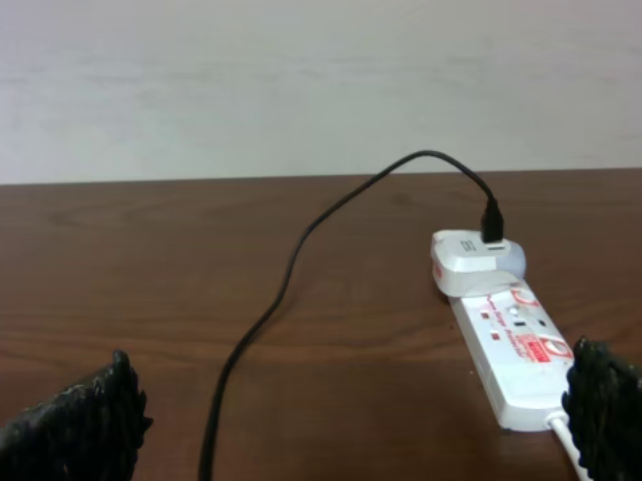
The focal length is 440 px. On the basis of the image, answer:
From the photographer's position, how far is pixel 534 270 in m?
0.406

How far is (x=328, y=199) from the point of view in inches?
21.93

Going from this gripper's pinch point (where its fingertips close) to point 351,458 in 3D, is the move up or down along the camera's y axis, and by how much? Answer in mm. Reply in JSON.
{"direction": "down", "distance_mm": 95}

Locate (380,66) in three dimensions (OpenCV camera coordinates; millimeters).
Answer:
(76, -222, 547)

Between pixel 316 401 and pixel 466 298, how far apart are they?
0.467 ft

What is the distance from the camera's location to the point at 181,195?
583 millimetres

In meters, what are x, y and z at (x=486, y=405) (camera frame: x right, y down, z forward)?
(0.109, 0.109, 0.280)

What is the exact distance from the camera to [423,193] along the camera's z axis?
0.562 m

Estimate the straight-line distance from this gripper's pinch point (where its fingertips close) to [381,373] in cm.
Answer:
22.7

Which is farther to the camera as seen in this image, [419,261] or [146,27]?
[146,27]

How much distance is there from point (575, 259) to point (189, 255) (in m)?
0.391

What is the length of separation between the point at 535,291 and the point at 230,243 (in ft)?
1.007

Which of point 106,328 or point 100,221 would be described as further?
point 100,221

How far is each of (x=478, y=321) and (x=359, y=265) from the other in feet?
0.471

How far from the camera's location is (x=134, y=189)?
0.611 metres

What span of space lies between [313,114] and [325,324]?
324 mm

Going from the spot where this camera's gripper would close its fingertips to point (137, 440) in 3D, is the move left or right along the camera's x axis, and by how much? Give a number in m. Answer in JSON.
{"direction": "left", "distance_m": 0.044}

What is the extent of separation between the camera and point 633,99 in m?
0.563

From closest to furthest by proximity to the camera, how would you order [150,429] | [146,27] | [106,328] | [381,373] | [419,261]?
1. [150,429]
2. [381,373]
3. [106,328]
4. [419,261]
5. [146,27]

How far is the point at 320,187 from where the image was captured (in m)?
0.586

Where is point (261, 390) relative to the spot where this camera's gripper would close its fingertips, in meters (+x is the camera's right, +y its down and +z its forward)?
(-0.046, 0.070, 0.208)

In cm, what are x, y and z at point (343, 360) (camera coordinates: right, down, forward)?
(1.7, 8.9, 32.2)

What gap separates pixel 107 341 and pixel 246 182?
313 mm

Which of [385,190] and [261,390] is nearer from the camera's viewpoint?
[261,390]

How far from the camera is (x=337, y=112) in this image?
577mm

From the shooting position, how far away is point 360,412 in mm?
282

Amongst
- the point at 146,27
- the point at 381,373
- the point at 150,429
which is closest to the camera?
the point at 150,429
